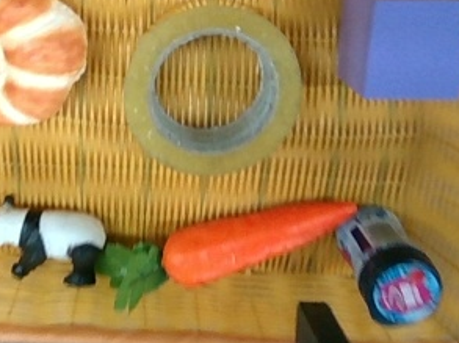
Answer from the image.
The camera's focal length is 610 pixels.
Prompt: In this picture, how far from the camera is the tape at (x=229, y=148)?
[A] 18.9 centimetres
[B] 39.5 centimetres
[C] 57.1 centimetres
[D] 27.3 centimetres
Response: [B] 39.5 centimetres

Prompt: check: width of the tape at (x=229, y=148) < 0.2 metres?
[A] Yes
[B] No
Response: [A] Yes

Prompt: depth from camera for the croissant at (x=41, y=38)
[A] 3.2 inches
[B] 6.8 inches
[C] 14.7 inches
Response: [C] 14.7 inches

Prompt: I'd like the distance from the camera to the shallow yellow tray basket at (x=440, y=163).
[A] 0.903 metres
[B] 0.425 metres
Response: [B] 0.425 metres

